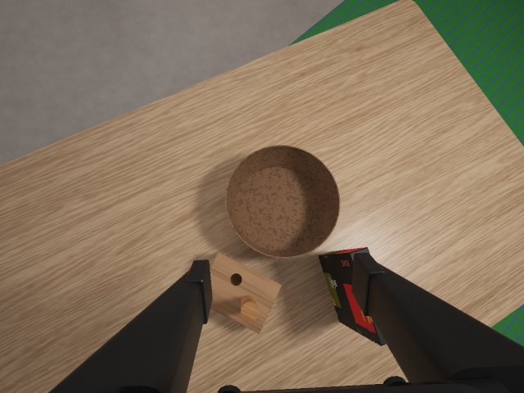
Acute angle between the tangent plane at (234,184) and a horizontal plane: 80 deg
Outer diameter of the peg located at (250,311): 0.5in
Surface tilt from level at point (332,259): 90 deg
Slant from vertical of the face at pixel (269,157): 11 deg
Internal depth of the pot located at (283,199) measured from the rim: 1.6in
